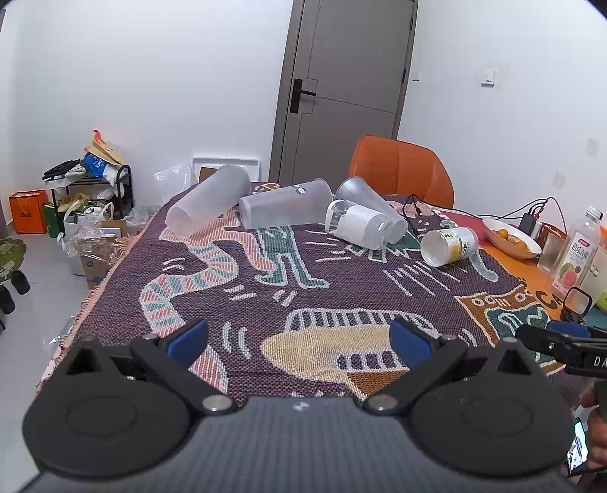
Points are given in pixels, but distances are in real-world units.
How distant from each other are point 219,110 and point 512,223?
5.691 ft

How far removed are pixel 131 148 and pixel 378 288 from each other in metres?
1.92

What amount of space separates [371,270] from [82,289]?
154.8 centimetres

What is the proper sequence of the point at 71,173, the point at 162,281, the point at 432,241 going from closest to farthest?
the point at 162,281 → the point at 432,241 → the point at 71,173

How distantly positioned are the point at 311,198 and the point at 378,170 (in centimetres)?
60.4

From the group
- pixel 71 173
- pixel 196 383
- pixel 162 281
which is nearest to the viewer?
pixel 196 383

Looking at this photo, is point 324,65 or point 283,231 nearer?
point 283,231

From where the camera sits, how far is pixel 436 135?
1.44 m

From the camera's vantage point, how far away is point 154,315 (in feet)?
0.90

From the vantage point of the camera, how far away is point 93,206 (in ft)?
4.64

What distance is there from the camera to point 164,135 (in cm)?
161.7

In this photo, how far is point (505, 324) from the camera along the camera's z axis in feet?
1.09

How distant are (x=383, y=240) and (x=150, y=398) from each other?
0.47 m

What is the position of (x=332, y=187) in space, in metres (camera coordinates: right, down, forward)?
(0.229, -0.483, 2.002)

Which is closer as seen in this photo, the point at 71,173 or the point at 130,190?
the point at 71,173

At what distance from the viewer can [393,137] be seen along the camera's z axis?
1888 mm

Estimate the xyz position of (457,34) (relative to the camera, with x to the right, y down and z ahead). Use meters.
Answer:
(0.908, -1.273, 1.073)

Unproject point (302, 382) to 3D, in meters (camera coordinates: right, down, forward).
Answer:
(0.002, 0.116, 0.238)

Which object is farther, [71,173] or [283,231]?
[71,173]

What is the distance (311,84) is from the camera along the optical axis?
5.318 ft

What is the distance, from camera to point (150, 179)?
1.74m

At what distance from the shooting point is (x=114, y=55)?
121.4 cm

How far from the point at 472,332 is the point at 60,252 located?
216.5 cm
